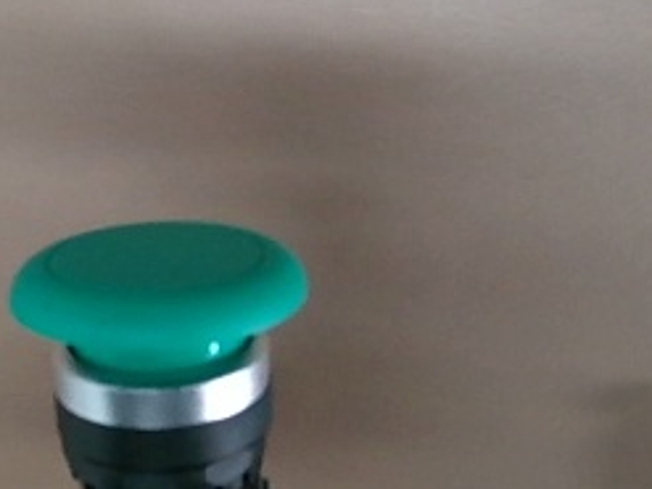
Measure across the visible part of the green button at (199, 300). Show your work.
Actual size ~ 4.0 cm
Edges: (9, 300), (304, 300)
Size in the image = 304 - 9 = 295 px
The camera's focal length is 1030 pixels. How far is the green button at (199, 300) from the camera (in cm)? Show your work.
Depth = focal length * actual size / size in the image = 1030 * 4.0 / 295 = 14.0 cm
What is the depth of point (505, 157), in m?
0.274
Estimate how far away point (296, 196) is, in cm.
28.0
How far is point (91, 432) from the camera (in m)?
0.134
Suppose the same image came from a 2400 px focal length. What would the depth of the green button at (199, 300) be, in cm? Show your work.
Depth = focal length * actual size / size in the image = 2400 * 4.0 / 295 = 32.5 cm
